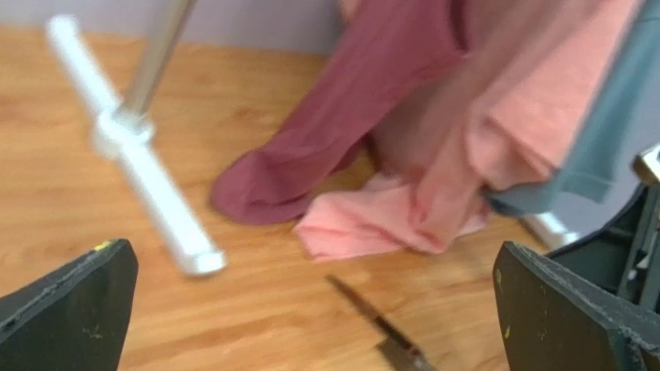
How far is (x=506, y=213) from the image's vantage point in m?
0.709

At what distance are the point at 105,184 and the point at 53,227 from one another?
7.7 centimetres

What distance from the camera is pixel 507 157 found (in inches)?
23.46

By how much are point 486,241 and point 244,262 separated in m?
0.353

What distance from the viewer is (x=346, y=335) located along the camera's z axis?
59.6 centimetres

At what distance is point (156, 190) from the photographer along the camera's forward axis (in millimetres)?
594

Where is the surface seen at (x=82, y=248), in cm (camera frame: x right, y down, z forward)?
(-20.7, 5.3, 53.4)

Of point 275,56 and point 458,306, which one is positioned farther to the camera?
point 275,56

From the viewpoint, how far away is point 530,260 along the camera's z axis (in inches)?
5.21

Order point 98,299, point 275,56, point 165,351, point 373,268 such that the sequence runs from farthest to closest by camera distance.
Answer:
1. point 275,56
2. point 373,268
3. point 165,351
4. point 98,299

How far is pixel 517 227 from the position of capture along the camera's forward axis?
88.9 centimetres

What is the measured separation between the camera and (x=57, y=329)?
104 millimetres

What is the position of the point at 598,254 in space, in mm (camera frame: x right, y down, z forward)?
(182, 47, 440)

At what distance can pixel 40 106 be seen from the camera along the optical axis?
0.635 meters

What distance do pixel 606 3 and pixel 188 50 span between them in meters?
0.525

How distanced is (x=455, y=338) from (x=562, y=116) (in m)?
0.253

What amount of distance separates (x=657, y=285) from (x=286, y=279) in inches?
12.53

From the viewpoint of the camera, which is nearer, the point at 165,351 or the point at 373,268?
the point at 165,351

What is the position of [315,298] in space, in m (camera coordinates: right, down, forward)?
(-0.014, 0.106, 0.612)

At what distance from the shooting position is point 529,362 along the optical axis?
12.7 cm

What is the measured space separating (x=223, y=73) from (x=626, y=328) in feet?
2.565

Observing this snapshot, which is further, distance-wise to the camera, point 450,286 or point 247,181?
point 450,286

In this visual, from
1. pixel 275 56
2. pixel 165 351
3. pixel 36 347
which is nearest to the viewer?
pixel 36 347
